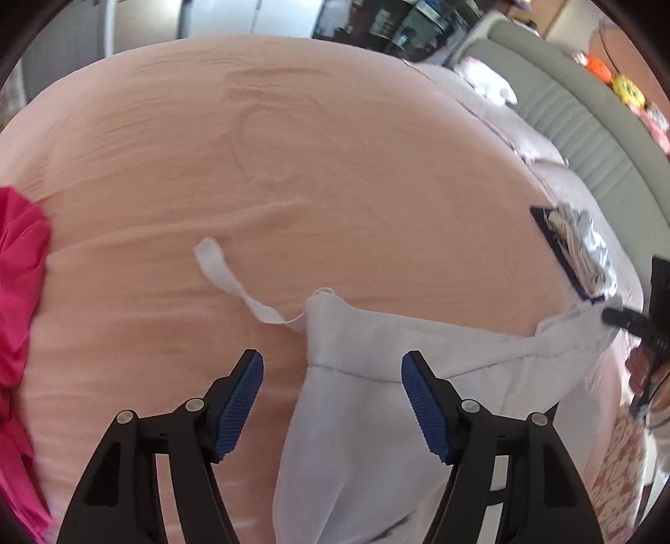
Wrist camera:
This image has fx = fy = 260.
the spot at (238,174) camera distance ... 19.2 cm
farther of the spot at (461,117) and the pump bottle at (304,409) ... Not in frame
pink bed pixel ... (335,168)
estimated depth of the spot at (317,274) ... 16.8 cm
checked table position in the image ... Not visible
